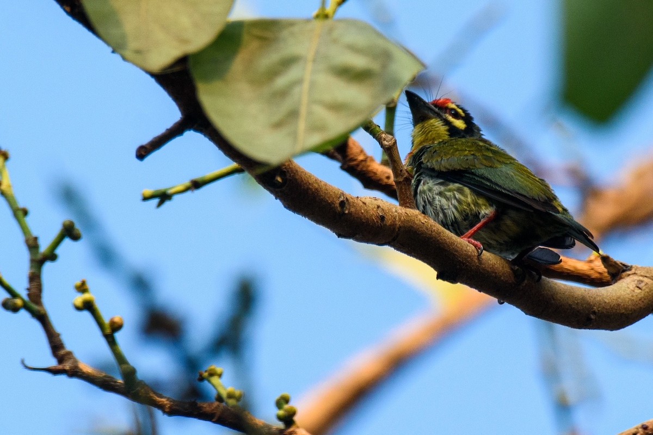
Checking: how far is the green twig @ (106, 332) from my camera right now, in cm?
About 71.1 cm.
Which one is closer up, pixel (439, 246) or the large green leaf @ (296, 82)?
The large green leaf @ (296, 82).
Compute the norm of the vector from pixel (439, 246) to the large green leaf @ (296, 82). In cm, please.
About 29.9 cm.
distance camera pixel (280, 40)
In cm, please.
About 58.2 cm.
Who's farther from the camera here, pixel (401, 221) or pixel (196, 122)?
Pixel (401, 221).
